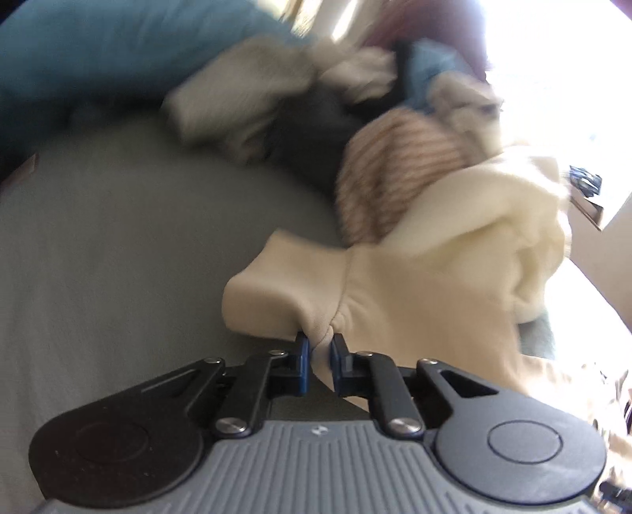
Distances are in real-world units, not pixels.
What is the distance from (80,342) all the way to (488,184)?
336 mm

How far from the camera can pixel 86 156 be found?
263 mm

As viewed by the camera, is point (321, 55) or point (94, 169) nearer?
point (94, 169)

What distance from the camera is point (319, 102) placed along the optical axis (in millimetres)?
328

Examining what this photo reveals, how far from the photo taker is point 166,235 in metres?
0.230

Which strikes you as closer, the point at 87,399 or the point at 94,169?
the point at 87,399

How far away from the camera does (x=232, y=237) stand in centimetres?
25.6

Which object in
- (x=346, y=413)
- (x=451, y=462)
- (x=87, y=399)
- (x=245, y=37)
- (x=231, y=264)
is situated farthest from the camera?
(x=245, y=37)

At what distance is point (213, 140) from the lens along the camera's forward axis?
1.115ft

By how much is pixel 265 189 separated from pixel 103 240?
0.186m

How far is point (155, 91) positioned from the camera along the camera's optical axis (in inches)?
12.40

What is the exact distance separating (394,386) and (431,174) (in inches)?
8.72

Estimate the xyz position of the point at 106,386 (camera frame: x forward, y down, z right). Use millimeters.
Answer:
(133, 69, -127)

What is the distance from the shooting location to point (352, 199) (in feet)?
1.007

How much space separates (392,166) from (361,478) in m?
0.264

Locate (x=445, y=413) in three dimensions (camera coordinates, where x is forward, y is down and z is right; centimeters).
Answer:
(6.4, 3.6, 3.3)

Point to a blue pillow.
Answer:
(118, 51)

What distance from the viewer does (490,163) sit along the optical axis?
0.737ft
